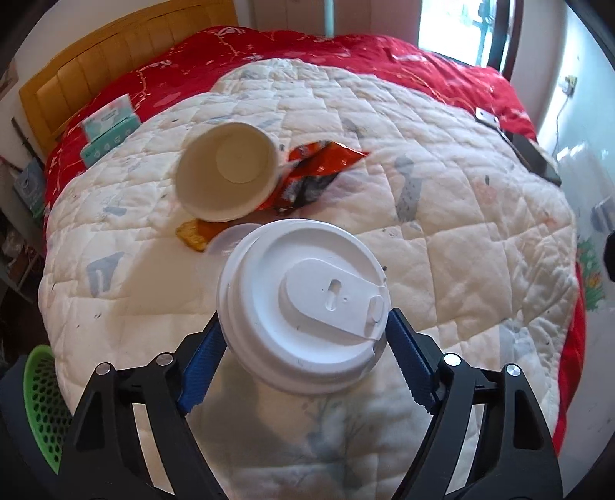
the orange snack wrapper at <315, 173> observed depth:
17 cm
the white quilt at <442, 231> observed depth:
15 cm
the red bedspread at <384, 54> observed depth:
72 cm
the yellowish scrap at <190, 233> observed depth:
17 cm
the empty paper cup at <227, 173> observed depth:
15 cm
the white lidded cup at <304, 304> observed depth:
10 cm
